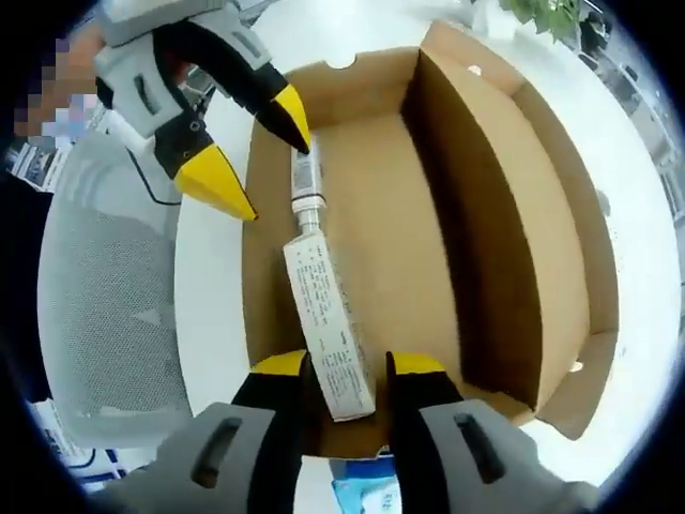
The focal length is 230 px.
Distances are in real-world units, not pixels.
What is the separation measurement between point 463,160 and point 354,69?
0.420 ft

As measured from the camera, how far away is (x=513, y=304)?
0.104 metres

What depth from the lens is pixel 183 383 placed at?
0.221 meters

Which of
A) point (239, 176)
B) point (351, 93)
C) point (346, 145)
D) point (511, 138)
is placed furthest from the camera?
point (239, 176)

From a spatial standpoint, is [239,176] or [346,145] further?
[239,176]

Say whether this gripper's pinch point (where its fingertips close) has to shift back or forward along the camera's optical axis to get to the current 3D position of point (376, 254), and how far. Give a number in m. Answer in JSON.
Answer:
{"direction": "forward", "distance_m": 0.063}

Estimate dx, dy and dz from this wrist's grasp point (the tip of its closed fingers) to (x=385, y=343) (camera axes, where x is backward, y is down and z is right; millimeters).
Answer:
(-45, 18, 23)

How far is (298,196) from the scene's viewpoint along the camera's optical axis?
0.613 feet

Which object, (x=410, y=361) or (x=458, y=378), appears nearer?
(x=410, y=361)

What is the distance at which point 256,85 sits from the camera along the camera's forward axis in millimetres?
98

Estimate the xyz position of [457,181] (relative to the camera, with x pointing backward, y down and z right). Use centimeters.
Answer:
(-16.1, -5.9, 9.3)

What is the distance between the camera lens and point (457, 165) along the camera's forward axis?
154 mm

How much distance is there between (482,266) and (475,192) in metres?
0.053

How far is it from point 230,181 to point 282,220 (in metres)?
0.080

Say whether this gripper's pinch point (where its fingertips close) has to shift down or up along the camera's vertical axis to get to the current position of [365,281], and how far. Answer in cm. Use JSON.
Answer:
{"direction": "up", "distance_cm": 3.2}

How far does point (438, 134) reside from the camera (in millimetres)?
172

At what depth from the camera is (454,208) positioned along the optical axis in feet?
0.589

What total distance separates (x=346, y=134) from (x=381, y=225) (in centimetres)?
11.6

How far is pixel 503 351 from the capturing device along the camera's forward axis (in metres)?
0.112

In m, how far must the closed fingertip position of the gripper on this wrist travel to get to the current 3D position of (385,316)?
0.055

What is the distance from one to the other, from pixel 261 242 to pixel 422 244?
0.420ft

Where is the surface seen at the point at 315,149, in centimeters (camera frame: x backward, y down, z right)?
(-20.1, -10.1, -2.8)

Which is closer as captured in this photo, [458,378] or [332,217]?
[458,378]

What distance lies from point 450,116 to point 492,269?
12.1 cm

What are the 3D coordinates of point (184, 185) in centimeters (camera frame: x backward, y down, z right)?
(-7.9, -3.0, -7.1)

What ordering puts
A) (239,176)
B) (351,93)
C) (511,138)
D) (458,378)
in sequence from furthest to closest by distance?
(239,176)
(351,93)
(458,378)
(511,138)

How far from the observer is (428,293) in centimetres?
17.4
